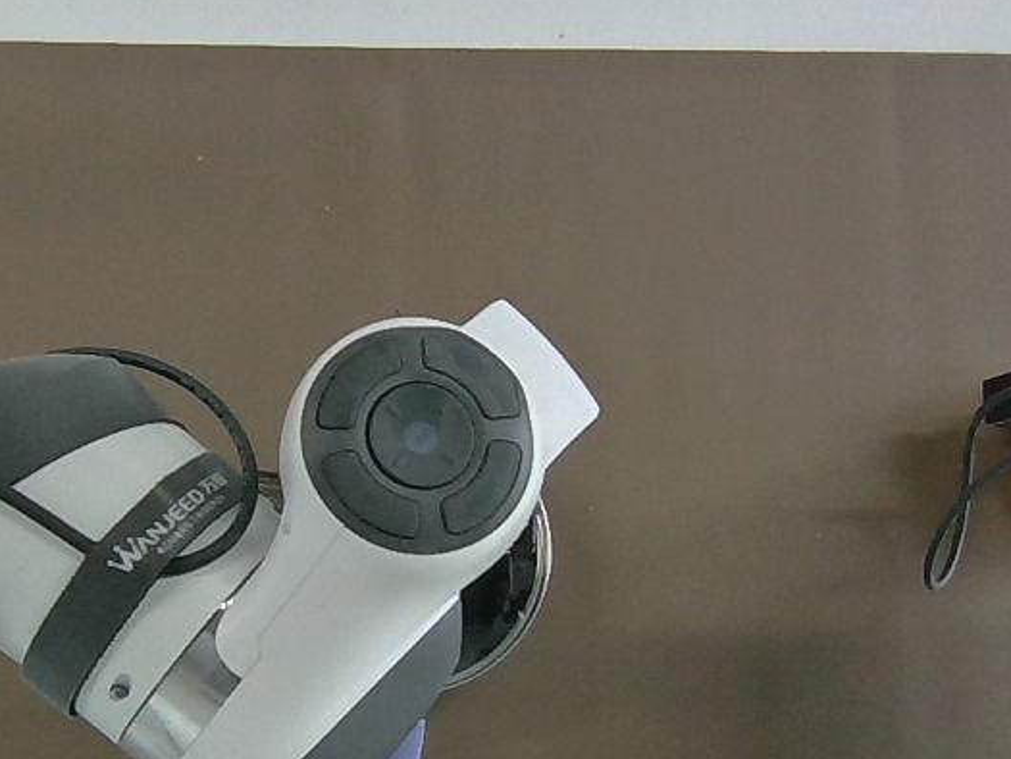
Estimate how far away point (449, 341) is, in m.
0.40
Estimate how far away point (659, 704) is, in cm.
86.6
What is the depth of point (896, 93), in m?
0.93
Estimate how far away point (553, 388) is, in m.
0.54
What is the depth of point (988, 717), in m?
0.87
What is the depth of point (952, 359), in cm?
89.8
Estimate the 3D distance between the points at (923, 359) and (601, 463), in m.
0.23
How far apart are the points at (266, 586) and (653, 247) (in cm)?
60.2
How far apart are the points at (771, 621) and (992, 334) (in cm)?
25.1
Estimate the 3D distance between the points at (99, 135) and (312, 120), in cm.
15.0
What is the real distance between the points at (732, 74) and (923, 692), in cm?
44.9
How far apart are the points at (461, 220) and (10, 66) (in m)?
0.33
